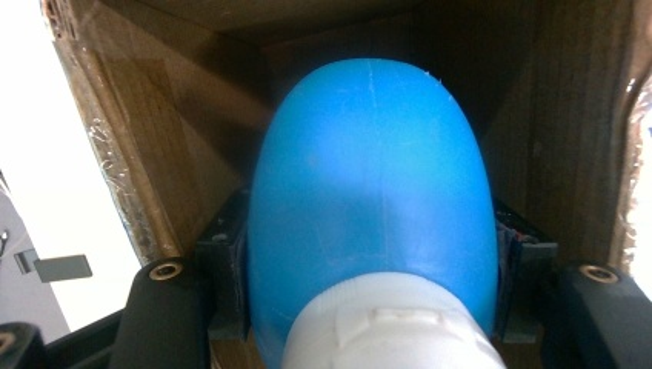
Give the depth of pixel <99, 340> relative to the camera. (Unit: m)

0.07 metres

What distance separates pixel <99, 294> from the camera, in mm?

293 millimetres

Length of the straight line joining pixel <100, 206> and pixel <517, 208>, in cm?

29 centimetres

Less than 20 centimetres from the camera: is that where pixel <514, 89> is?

yep

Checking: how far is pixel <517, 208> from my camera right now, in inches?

3 inches

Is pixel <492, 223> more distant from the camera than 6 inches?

nope

